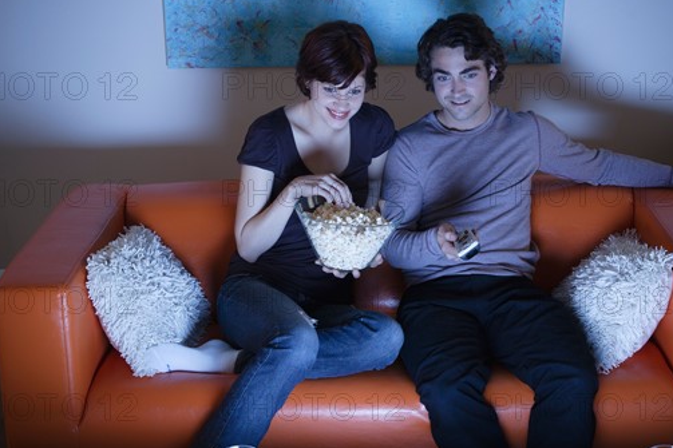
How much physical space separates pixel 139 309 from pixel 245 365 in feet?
0.89

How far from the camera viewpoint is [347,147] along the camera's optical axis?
2380 millimetres

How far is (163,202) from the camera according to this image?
255 centimetres

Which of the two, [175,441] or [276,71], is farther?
[276,71]

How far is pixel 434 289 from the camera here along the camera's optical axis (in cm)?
237

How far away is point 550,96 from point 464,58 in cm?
79

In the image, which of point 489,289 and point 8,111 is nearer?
point 489,289

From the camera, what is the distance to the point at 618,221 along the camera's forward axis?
2526 mm

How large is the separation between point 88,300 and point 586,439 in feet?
3.63

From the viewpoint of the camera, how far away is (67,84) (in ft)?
9.99

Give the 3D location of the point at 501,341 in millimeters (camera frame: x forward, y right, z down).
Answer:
(2270, 371, 265)

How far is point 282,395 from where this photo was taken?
2.11m

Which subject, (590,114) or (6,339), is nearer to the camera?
(6,339)

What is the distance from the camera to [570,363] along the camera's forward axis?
2.15 meters

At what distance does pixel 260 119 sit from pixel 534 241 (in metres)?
0.77

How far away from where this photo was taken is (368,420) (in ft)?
7.06

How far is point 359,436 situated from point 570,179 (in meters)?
0.89

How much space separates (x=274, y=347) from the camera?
210 cm

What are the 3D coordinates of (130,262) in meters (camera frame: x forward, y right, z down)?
(2.29, -0.47, 0.09)

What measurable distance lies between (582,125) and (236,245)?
1195 mm

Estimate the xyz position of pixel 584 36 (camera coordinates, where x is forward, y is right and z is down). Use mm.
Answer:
(2970, 729, -552)
